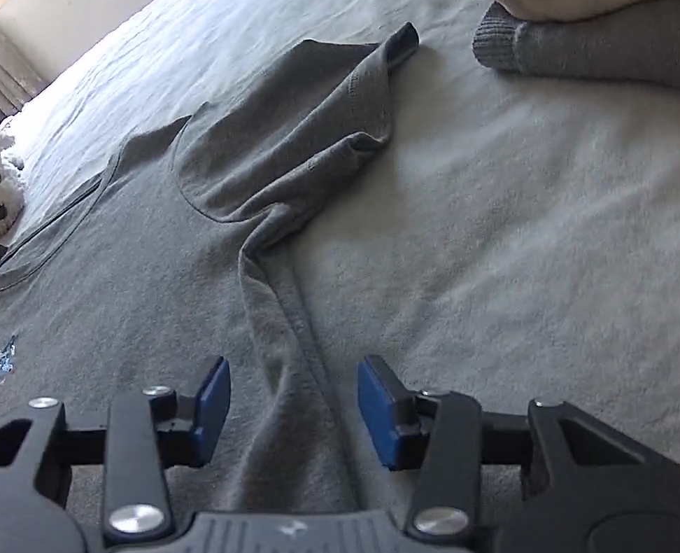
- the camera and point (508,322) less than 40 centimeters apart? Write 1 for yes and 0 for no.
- 1
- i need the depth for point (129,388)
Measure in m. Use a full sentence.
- In camera coordinates, point (129,388) has a depth of 0.211 meters.
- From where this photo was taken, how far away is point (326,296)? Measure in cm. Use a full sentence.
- Looking through the camera, point (326,296) is about 19.6 centimeters away.
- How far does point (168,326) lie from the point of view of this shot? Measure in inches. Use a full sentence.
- Measured from the camera, point (168,326) is 8.9 inches away.
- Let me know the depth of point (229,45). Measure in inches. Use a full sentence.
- The distance from the camera to point (229,45) is 19.3 inches.
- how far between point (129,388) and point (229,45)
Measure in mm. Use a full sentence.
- The real-world distance between point (129,388) and point (229,45) is approximately 404 millimeters.
